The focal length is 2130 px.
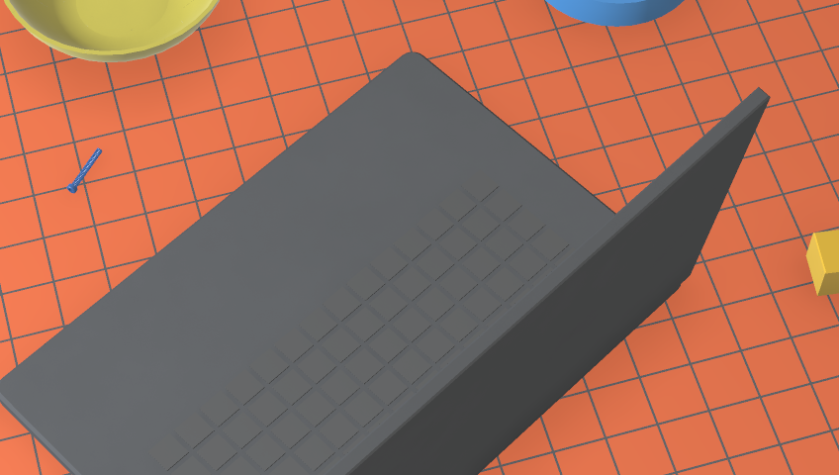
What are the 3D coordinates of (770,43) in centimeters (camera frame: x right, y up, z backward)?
(22.0, 12.2, -133.6)

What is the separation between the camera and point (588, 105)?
51.63 inches

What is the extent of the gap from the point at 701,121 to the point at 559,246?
134mm

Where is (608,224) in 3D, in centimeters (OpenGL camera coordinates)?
(9.0, 0.6, -101.5)

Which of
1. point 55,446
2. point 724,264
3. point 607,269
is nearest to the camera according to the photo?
point 607,269

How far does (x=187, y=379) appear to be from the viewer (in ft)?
3.937

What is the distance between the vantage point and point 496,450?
1172mm

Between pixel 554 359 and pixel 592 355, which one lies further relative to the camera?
pixel 592 355

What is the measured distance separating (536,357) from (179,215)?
0.949 ft

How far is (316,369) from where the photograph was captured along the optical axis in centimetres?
120.2

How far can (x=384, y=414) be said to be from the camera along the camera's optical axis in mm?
1189

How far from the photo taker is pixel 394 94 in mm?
1300

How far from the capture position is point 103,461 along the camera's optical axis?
3.851ft

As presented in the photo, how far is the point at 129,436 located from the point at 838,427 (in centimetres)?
39.8

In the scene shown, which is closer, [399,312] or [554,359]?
[554,359]

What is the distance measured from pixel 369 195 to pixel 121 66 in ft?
0.612

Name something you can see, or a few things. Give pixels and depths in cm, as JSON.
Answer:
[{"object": "bolt", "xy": [84, 171], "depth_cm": 128.0}]

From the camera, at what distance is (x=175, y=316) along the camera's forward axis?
1.221 meters
